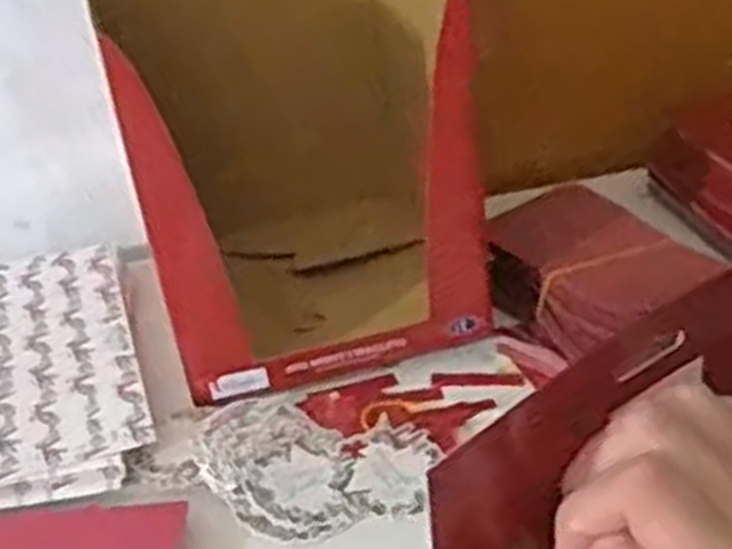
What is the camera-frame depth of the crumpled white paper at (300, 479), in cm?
63.5
